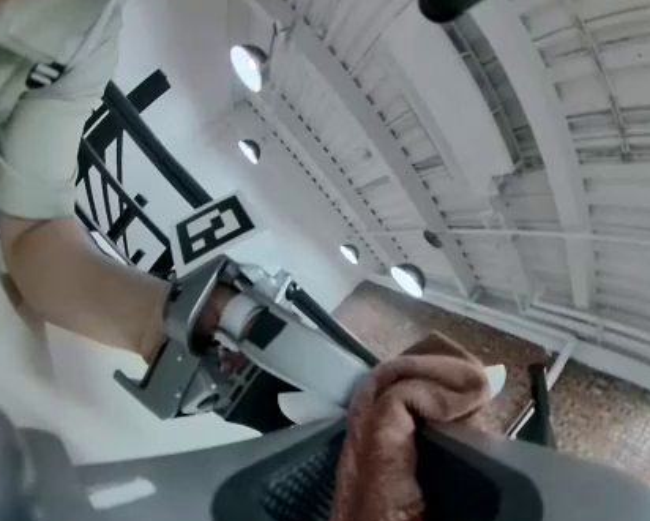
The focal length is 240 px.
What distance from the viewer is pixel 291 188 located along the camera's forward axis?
6133mm

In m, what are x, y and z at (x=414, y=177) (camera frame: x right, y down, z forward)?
(1.112, -1.114, 2.953)

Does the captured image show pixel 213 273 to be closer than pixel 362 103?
Yes

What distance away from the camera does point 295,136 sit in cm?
453.5

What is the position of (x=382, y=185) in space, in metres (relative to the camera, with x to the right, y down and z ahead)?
(0.913, -1.266, 3.889)

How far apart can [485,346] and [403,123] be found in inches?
117.48

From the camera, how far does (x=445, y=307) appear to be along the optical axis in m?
3.691

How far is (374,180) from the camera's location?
3970 millimetres

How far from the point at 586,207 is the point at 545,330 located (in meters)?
1.546

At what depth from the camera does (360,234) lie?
6.313 meters

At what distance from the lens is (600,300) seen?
4.766ft

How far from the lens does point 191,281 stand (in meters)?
0.145

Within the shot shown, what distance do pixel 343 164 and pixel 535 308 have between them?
3.947m

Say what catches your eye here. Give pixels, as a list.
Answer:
- cloth (381, 496)

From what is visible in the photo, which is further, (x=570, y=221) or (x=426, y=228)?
(x=426, y=228)

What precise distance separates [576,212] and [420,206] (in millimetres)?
1961

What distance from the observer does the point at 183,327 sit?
13.5 centimetres

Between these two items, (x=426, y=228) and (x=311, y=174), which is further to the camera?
(x=311, y=174)
